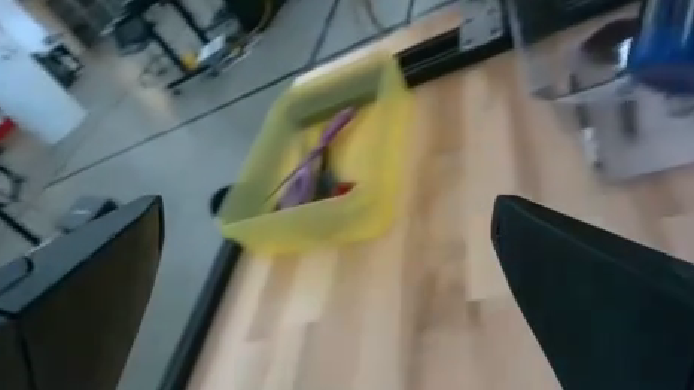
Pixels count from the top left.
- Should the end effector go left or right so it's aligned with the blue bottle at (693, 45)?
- right
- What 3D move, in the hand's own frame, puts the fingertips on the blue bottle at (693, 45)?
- 12.1 cm to the right; 2.8 cm up; 5.7 cm forward
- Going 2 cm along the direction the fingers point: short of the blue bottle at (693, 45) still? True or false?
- true
